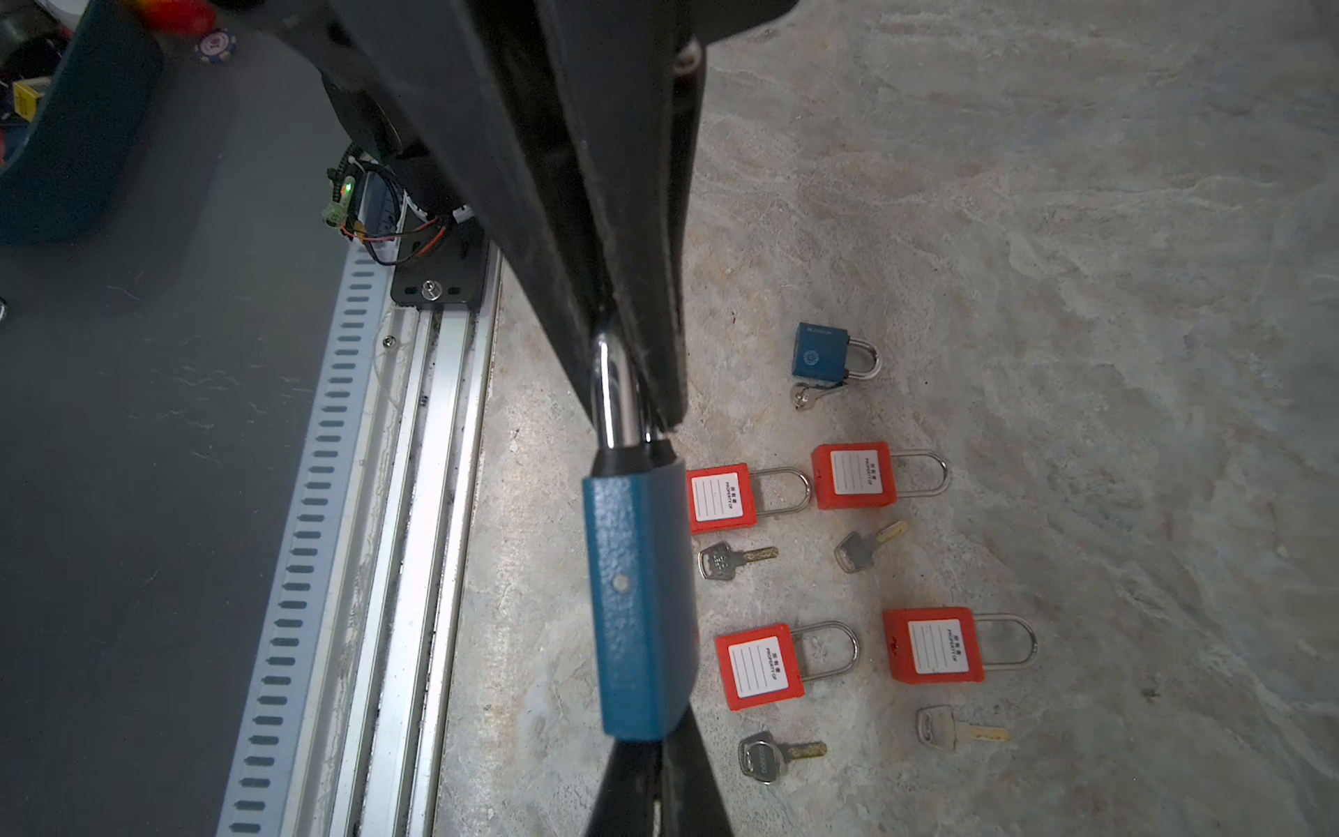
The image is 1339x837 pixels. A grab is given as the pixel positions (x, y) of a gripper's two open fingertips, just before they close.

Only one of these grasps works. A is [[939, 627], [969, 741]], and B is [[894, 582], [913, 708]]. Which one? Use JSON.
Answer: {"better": "B", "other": "finger_hits_object"}

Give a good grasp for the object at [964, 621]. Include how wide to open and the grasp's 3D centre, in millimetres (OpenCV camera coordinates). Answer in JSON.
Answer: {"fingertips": [[946, 587], [969, 697]], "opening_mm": 60, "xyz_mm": [195, 110, 293]}

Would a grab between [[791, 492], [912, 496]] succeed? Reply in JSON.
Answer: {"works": true}

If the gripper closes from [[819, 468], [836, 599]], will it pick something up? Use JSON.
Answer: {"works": false, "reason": "finger_hits_object"}

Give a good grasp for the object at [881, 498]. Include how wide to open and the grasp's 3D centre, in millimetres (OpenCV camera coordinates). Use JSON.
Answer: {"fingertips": [[840, 419], [861, 542]], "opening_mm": 81, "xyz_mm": [140, 18, 322]}

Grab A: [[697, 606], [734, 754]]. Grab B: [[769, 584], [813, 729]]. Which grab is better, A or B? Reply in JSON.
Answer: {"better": "B", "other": "blocked"}

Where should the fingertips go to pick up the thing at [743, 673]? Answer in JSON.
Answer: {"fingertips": [[776, 602], [802, 711]]}

